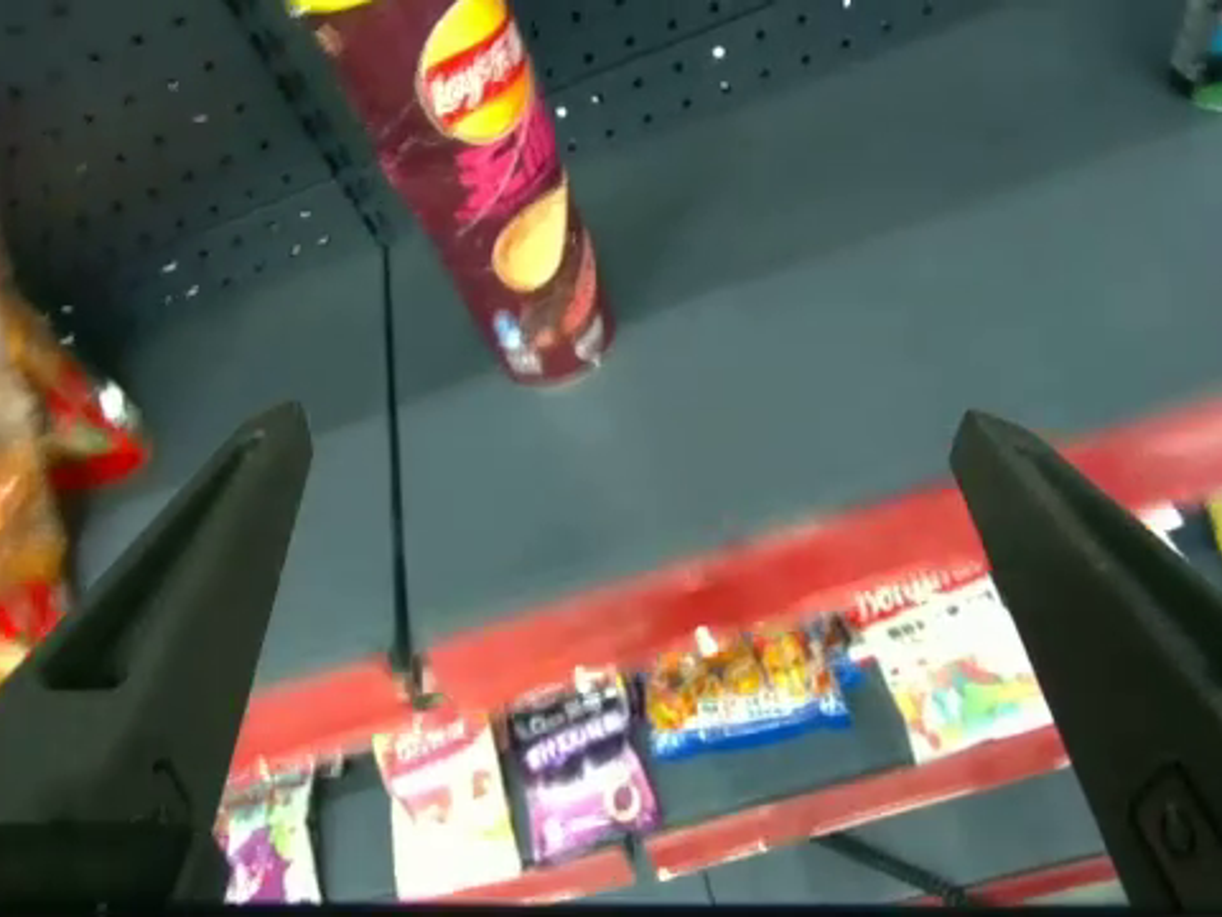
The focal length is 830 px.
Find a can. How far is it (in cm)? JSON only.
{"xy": [431, 59], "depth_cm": 28.4}
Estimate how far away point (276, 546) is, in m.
0.114
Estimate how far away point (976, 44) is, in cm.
46.6
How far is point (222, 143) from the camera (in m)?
0.484
